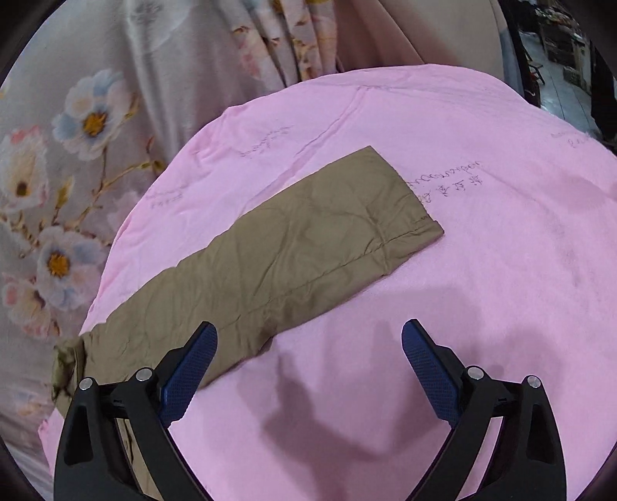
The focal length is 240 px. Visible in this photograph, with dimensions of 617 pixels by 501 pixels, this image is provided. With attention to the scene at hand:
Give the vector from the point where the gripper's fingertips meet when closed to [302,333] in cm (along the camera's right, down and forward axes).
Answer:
(-0.7, 1.8, 4.3)

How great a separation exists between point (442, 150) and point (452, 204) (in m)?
0.081

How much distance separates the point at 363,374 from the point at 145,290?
28.4 centimetres

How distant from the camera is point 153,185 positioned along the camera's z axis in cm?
40.1

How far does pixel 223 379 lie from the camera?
0.188 meters

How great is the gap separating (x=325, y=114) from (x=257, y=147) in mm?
128

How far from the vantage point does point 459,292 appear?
141mm

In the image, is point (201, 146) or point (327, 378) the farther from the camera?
point (201, 146)

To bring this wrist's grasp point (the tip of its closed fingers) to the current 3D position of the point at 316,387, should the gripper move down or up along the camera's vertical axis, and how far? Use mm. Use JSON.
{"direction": "down", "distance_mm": 55}

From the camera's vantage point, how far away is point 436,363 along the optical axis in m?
0.080

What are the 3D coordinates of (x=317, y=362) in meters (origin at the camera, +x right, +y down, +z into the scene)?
(0.005, 0.074, 0.160)

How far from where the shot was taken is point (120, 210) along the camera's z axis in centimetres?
37.7

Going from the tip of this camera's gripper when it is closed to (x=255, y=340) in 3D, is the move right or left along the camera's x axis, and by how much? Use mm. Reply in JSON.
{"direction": "left", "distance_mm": 44}

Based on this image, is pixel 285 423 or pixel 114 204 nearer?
pixel 285 423

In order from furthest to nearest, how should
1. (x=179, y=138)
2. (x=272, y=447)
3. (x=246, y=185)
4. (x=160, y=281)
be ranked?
1. (x=179, y=138)
2. (x=246, y=185)
3. (x=160, y=281)
4. (x=272, y=447)

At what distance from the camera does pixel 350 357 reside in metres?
0.153

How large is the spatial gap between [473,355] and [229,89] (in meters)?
0.550

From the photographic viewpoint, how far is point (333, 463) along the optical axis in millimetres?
121

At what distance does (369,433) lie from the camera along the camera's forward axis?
12.4 centimetres

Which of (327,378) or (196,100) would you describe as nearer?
(327,378)

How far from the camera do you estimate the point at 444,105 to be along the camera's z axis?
0.248 meters

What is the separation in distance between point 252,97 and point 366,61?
0.302m

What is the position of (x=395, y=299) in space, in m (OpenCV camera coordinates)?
(0.059, 0.027, 0.157)

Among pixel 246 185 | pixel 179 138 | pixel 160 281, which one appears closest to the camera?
pixel 160 281

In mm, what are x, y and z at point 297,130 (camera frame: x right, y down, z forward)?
(-22, -211, 350)

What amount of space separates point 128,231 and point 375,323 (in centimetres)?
49.6

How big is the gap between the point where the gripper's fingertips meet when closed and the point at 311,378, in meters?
0.056
